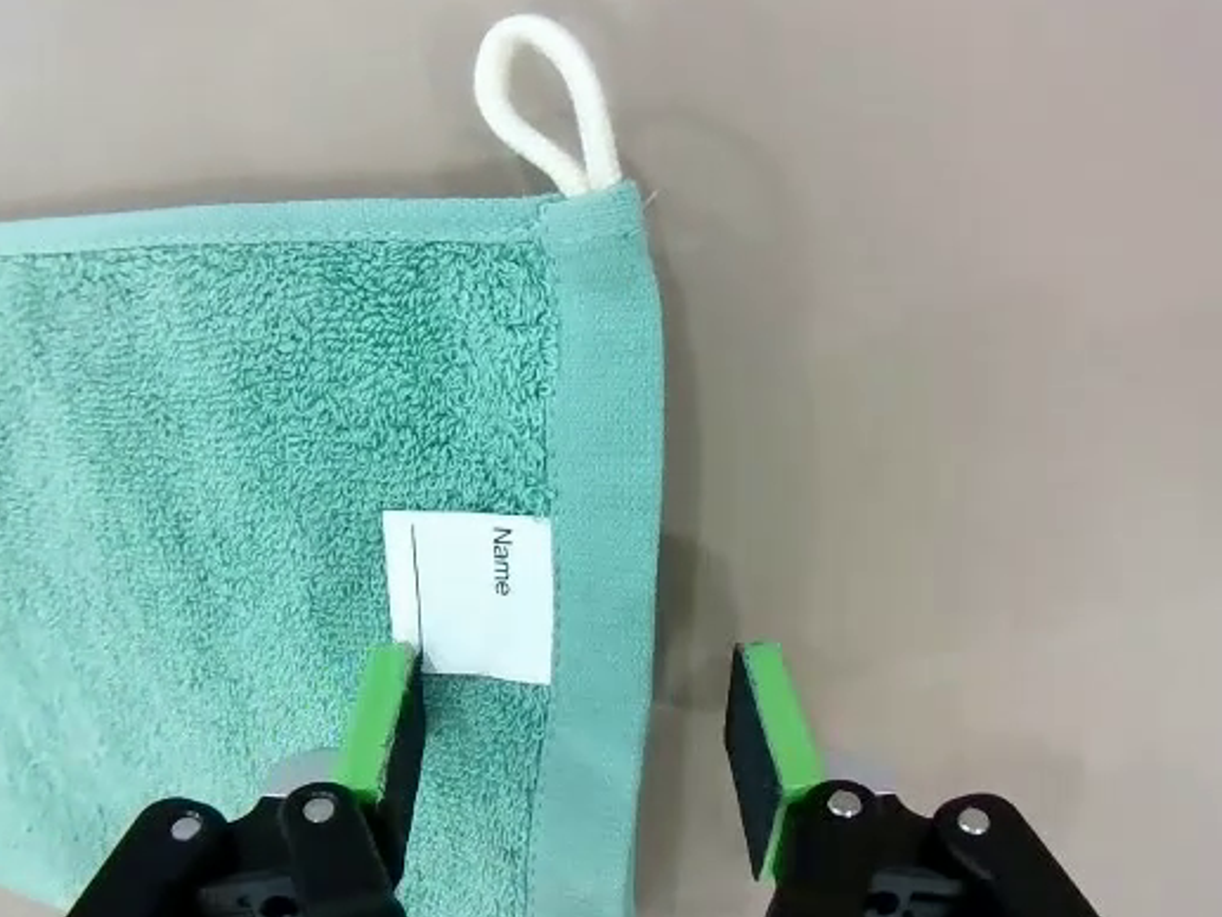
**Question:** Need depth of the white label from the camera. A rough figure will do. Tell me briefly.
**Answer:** Looking through the camera, the white label is about 14 cm away.

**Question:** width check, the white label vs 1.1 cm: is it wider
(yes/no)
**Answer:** Yes

